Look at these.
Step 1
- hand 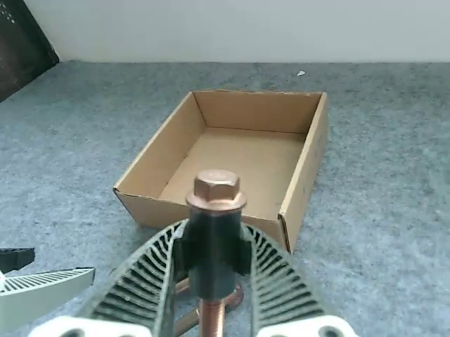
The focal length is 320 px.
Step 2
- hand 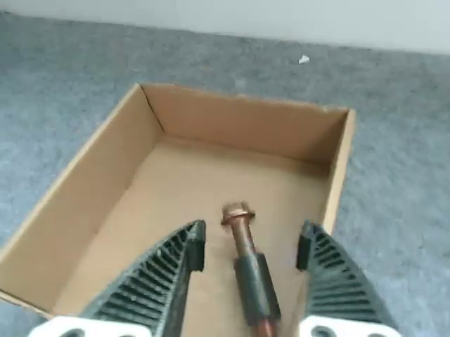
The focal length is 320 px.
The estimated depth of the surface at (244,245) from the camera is 6.9 in.
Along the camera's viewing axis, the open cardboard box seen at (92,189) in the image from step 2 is 8.1 in out.
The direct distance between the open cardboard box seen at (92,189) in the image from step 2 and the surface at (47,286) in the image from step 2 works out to 2.4 in.
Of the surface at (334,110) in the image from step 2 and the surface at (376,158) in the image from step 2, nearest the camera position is the surface at (334,110) in the image from step 2.
